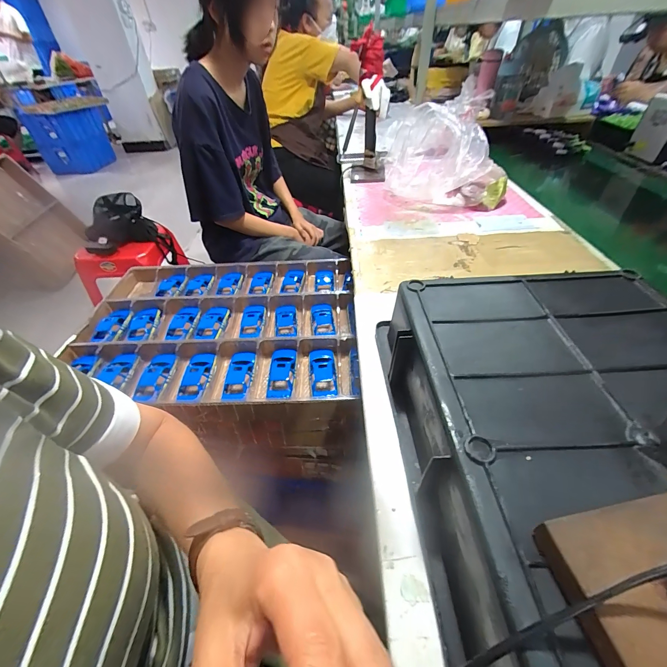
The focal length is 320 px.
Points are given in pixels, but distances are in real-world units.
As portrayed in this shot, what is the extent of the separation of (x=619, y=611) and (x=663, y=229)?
1.370 metres

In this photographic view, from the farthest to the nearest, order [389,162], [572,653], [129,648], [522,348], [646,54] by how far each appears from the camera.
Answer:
[646,54]
[389,162]
[522,348]
[129,648]
[572,653]

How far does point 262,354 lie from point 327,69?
1.387 m

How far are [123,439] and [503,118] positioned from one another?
151.2cm

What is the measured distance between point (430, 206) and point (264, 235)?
1.752 feet

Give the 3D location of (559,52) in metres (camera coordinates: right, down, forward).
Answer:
(0.849, -1.055, 1.196)

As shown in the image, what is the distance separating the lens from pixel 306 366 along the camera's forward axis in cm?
64.6

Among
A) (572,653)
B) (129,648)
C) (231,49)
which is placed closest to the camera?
(572,653)

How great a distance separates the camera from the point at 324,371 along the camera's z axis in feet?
1.922

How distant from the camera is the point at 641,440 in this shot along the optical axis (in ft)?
0.736

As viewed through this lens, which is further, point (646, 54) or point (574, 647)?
point (646, 54)

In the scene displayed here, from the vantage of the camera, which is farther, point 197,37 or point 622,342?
point 197,37

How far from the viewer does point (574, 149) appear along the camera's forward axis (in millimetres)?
998

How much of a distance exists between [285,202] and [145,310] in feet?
2.097

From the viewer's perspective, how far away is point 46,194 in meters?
2.102

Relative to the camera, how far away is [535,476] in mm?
210

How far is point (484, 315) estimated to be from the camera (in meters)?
0.322

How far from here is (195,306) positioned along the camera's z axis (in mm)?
764

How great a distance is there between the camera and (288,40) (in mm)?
1454

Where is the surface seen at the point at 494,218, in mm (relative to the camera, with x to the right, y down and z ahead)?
(346, -246, 683)

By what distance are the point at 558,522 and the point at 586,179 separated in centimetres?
149.7

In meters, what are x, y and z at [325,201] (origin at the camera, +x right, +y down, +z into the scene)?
(-0.038, -0.656, 1.588)

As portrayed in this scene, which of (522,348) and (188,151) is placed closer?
(522,348)
